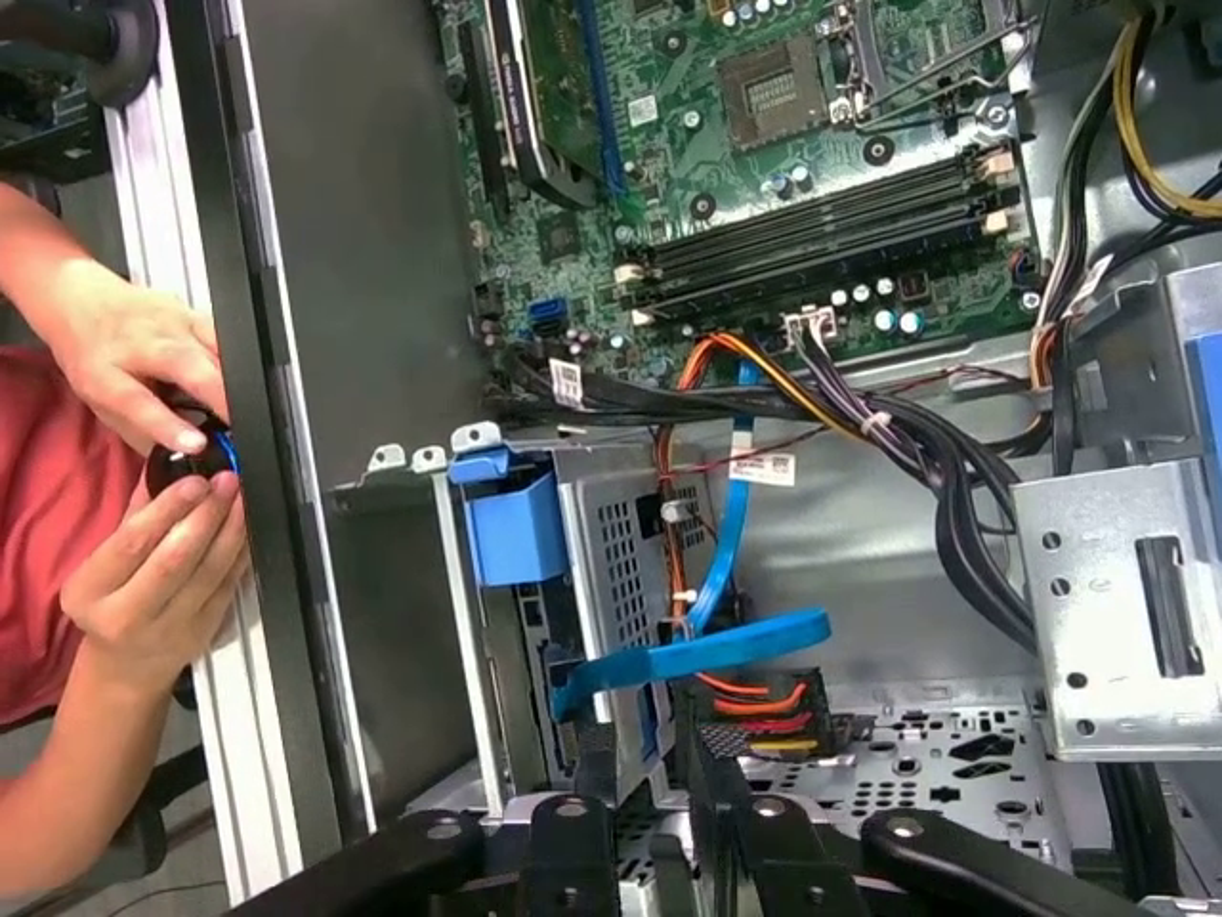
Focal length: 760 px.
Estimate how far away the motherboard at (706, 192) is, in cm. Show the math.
Actual size ≈ 25.3 cm
Endpoints: (466, 192), (1024, 192)
Size in pixels = 1024 - 466 = 558 px
Distance = focal length · actual size / size in pixels = 760 · 25.3 / 558 = 34.5 cm
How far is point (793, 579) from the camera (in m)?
0.35
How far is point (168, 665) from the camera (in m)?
0.48
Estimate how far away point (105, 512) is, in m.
0.67
